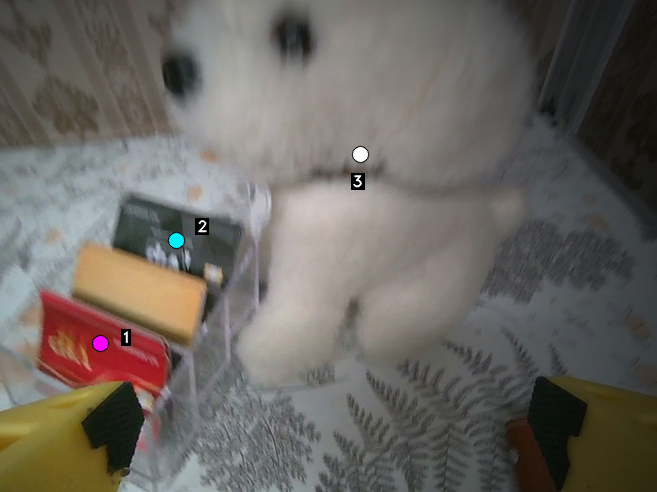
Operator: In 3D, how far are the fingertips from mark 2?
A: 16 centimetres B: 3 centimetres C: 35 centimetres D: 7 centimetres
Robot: A: 16 centimetres
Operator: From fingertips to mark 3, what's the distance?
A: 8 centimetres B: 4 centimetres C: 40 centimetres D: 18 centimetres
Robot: A: 8 centimetres
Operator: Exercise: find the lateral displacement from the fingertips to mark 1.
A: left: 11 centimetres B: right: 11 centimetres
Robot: A: left: 11 centimetres
